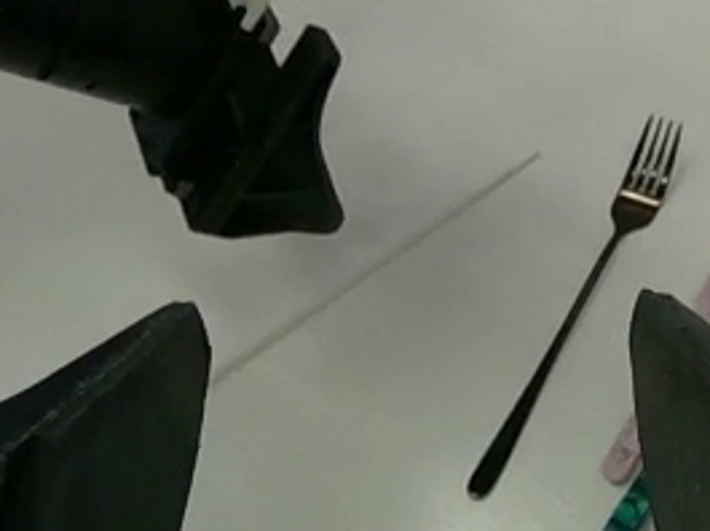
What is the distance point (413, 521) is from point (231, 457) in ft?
0.341

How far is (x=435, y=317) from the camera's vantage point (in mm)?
541

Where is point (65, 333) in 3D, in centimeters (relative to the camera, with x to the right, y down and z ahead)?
(-16.5, 3.8, 63.1)

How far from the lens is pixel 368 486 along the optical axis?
1.667 feet

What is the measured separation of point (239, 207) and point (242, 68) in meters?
0.065

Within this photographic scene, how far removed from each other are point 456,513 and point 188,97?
8.61 inches

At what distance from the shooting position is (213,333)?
1.924 feet

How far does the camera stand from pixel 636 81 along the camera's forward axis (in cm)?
57.2

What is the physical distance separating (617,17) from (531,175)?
0.386ft

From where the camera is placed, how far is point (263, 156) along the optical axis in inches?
17.65

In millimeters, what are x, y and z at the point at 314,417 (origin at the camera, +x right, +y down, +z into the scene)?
(-19, 74, 537)

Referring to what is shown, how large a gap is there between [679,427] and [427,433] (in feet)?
1.309

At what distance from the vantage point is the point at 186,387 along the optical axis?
139 mm

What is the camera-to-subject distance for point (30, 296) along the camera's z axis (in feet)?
2.127

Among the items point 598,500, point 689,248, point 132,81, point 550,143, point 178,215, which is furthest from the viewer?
point 178,215

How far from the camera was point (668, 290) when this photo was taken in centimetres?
50.2

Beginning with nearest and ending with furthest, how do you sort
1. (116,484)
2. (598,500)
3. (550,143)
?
(116,484) → (598,500) → (550,143)

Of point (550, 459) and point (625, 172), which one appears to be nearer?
point (550, 459)

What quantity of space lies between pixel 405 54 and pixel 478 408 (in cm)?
24.1

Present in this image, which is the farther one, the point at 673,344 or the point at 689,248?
the point at 689,248

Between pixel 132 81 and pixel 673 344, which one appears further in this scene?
pixel 132 81

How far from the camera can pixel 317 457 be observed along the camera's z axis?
1.724 feet

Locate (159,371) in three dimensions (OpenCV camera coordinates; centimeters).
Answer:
(-2.2, 1.2, 12.7)
